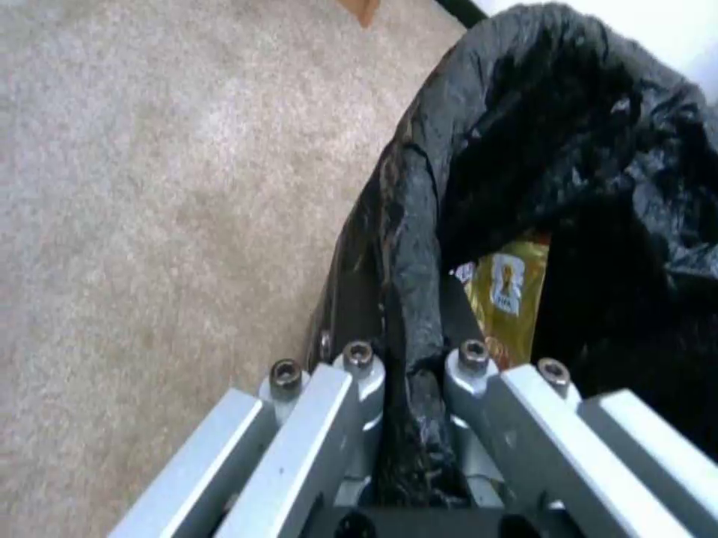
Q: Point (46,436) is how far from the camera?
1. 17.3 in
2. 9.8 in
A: 2
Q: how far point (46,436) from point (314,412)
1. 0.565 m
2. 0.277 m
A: 2
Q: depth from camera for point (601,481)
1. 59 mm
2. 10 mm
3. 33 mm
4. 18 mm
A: 1
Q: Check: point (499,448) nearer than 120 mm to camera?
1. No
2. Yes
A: 2
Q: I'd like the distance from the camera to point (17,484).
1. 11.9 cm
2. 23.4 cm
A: 2
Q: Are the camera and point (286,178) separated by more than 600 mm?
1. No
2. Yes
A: 1
